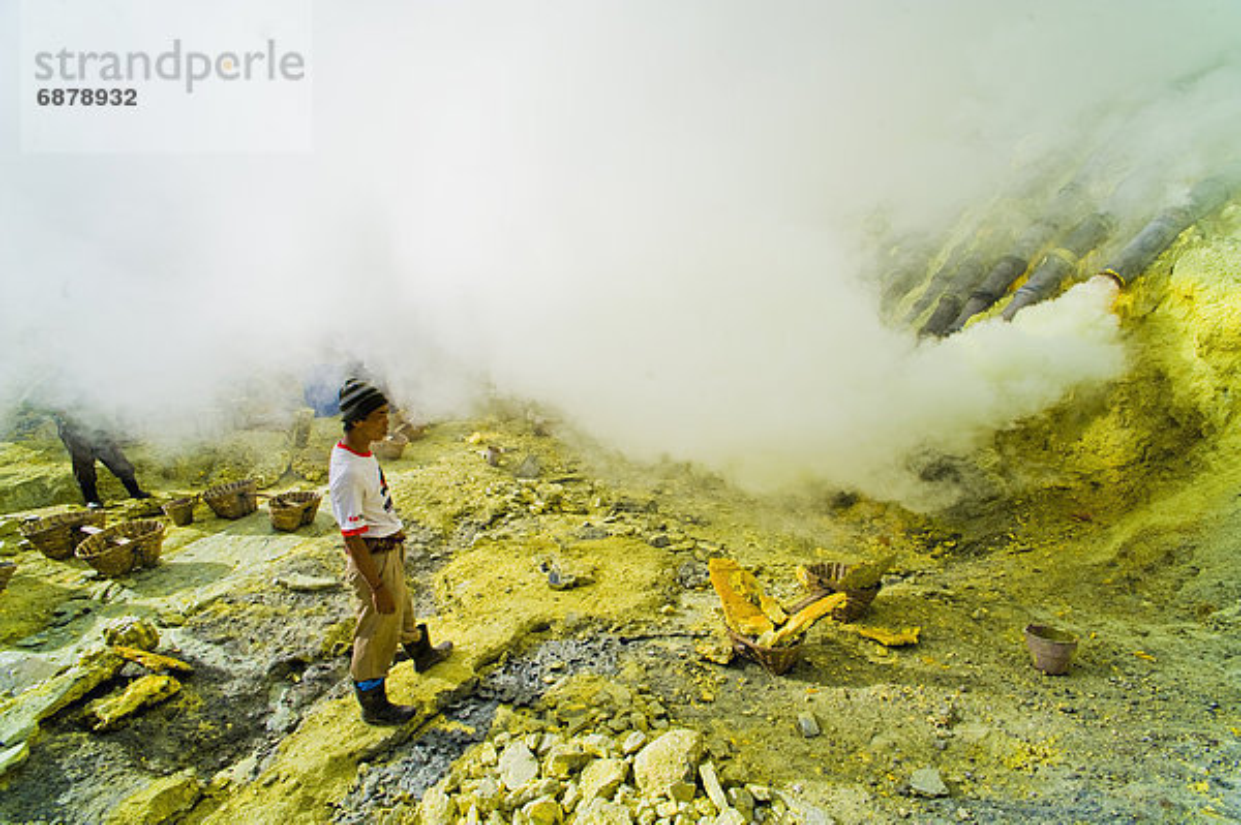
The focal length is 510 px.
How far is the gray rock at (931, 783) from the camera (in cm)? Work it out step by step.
Endpoints: (909, 787), (948, 788)
True size ≈ 17.7 cm
Apparent size = sqrt((948 - 909)^2 + (788 - 787)^2) = 39 px
Depth = focal length * true size / apparent size = 510 * 17.7 / 39 = 231.5 cm
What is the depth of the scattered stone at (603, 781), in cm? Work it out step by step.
Endpoints: (579, 778), (626, 778)
True size ≈ 20.2 cm
Apparent size = 626 - 579 = 47 px
Depth = focal length * true size / apparent size = 510 * 20.2 / 47 = 219.2 cm
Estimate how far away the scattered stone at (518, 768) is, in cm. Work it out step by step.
Endpoints: (506, 746), (530, 782)
True size ≈ 19.7 cm
Apparent size = sqrt((530 - 506)^2 + (782 - 746)^2) = 43 px
Depth = focal length * true size / apparent size = 510 * 19.7 / 43 = 233.7 cm
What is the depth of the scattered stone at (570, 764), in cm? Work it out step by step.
Endpoints: (544, 765), (591, 756)
True size ≈ 21.6 cm
Apparent size = sqrt((591 - 544)^2 + (765 - 756)^2) = 48 px
Depth = focal length * true size / apparent size = 510 * 21.6 / 48 = 229.5 cm
